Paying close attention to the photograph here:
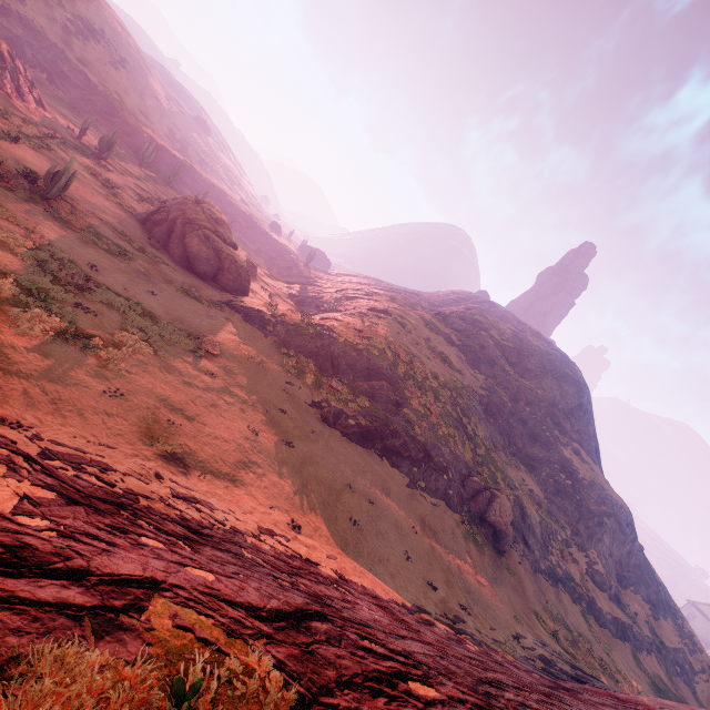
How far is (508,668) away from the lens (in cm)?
1221

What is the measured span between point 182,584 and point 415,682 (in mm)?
3492

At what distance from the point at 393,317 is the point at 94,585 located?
40.6 m

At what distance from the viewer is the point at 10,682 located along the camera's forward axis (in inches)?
99.4

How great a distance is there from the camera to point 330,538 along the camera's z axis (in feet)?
47.2

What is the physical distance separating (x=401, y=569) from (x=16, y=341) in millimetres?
17193

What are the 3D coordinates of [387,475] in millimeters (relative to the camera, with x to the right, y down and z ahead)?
(2204, 8106, 23906)

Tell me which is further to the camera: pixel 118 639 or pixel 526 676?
pixel 526 676

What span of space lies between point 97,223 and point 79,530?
2484 centimetres

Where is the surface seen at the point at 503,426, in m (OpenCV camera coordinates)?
(18.42, 8.90, 44.16)

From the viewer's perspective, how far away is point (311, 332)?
1149 inches

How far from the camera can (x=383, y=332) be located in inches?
1465

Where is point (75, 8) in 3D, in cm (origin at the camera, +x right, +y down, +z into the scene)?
(-4522, -5618, 5753)

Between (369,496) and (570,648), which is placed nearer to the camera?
(369,496)

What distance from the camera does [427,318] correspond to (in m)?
52.4

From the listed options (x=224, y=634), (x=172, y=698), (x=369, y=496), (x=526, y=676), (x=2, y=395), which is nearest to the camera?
(x=172, y=698)

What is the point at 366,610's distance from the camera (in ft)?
29.7

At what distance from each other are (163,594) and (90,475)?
5.20 meters

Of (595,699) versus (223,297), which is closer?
(595,699)

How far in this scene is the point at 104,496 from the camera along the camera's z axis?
294 inches

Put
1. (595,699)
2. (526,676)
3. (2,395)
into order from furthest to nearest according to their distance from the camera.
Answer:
(595,699), (526,676), (2,395)

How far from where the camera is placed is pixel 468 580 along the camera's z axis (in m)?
20.6

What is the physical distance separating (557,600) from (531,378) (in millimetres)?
33146
